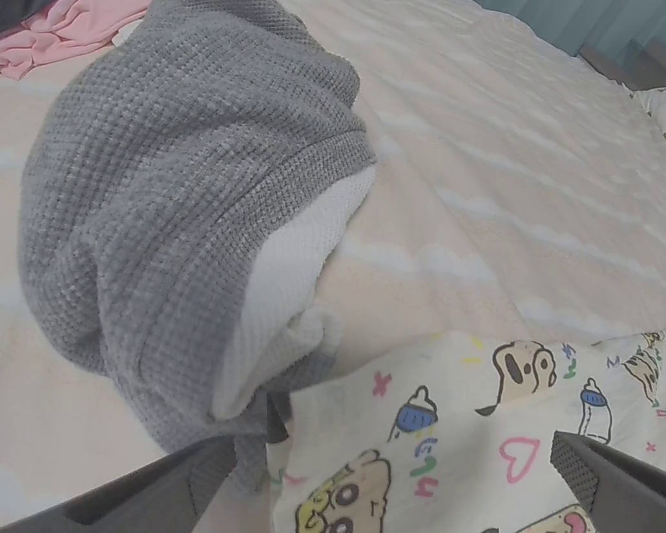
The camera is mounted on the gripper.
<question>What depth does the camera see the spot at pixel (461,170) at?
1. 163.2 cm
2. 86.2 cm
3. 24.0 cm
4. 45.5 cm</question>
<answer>3.</answer>
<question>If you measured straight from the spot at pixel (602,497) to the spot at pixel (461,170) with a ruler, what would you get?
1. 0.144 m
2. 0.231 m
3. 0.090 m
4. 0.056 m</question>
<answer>2.</answer>
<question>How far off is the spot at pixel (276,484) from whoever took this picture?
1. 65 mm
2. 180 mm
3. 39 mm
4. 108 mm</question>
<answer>4.</answer>
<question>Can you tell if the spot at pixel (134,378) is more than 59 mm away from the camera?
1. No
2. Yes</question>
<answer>2.</answer>
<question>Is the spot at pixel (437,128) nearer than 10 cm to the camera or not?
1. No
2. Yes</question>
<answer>1.</answer>
